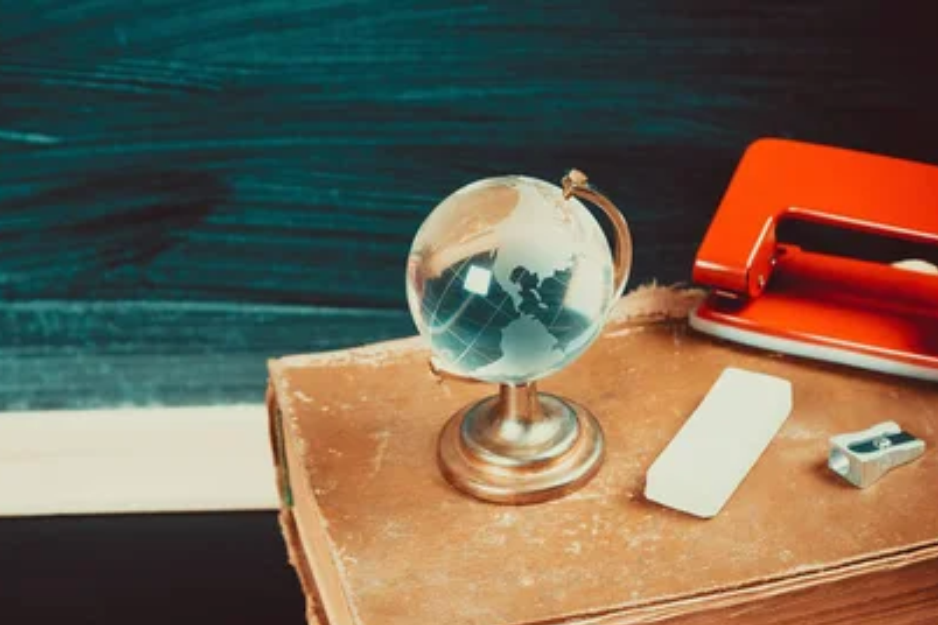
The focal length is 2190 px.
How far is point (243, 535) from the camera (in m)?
0.69
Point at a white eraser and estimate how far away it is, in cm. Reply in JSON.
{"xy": [719, 441], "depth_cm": 55.7}
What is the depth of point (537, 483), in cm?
54.7
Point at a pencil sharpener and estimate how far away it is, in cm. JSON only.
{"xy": [873, 453], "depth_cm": 54.0}
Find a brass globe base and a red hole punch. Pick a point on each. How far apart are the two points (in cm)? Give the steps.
Brass globe base: pixel (521, 446), depth ≈ 55.2 cm
Red hole punch: pixel (876, 290), depth ≈ 60.5 cm
Difference across the image ≈ 11.1 cm
Depth difference = 60.5 - 55.2 = 5.3 cm
Distance = √(difference across the image² + depth difference²) = √(11.1² + 5.3²) = 12.3 cm
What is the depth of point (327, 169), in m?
0.68
